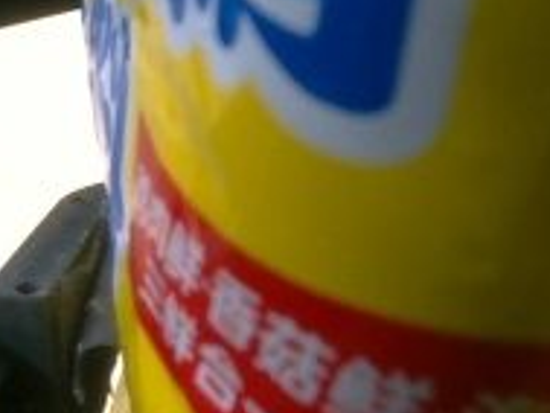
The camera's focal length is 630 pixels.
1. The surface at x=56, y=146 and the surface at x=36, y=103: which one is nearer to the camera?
surface at x=56, y=146
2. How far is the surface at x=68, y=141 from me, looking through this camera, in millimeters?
338
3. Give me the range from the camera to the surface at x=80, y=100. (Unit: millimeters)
389
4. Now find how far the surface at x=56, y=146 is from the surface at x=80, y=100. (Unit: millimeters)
68
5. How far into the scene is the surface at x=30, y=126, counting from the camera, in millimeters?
358
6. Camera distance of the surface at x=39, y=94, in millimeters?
400
